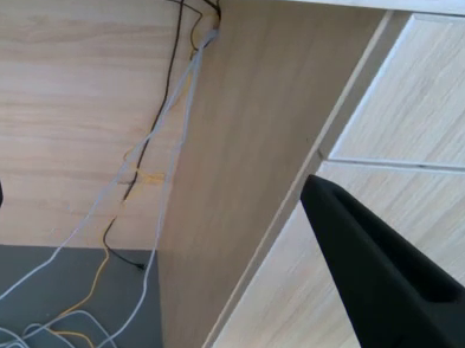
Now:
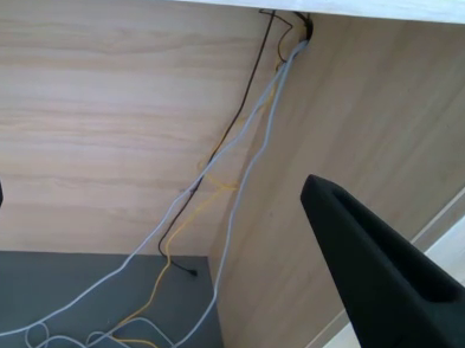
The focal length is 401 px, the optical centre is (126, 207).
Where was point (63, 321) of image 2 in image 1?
[0, 312]
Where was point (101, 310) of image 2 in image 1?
[41, 302]
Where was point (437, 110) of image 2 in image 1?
[286, 92]
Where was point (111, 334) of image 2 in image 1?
[49, 326]
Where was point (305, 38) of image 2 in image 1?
[216, 26]
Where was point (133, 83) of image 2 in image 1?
[53, 73]
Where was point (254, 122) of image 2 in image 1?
[181, 113]
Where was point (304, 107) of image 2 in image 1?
[213, 96]
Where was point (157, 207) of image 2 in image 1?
[98, 200]
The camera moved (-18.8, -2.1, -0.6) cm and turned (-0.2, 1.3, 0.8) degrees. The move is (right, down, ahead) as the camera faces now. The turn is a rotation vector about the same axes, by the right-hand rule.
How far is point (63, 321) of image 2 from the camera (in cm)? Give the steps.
In image 1: (0, 312)
Lens distortion: small
Corrected for the turn = (0, 312) rotated by (0.2, -1.3, -0.8) degrees = (-8, 313)
Shift in x = -8 - 63 = -71 px
Pixels from centre = -8 - 126 = -134 px
Depth = (focal length * move right - pixels from centre * move ahead) / shift = (401 * (-18.8) - (-134) * (-0.6)) / (-71) = (-7538.8 - 80.4) / (-71) = -7619.2 / (-71) = 107.3 cm
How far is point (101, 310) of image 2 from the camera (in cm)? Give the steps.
In image 1: (41, 302)
Lens distortion: small
Corrected for the turn = (41, 302) rotated by (0.2, -1.3, -0.8) degrees = (33, 302)
Shift in x = 33 - 101 = -68 px
Pixels from centre = 33 - 126 = -93 px
Depth = (focal length * move right - pixels from centre * move ahead) / shift = (401 * (-18.8) - (-93) * (-0.6)) / (-68) = (-7538.8 - 55.8) / (-68) = -7594.6 / (-68) = 111.7 cm
